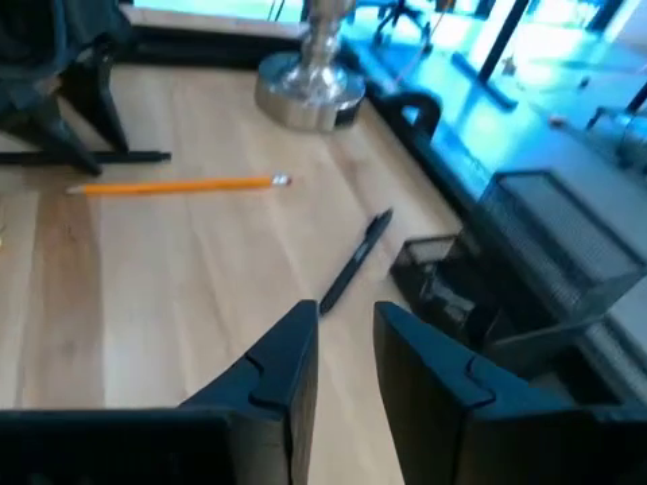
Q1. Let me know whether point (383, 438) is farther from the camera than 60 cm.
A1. no

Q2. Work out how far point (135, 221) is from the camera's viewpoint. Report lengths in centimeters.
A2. around 33.2 cm

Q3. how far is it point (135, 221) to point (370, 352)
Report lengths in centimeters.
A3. around 20.2 cm

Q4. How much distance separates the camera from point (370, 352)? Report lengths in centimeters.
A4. around 30.2 cm

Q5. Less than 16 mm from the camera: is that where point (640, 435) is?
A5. no

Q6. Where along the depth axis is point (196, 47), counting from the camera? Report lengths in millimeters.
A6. around 532 mm

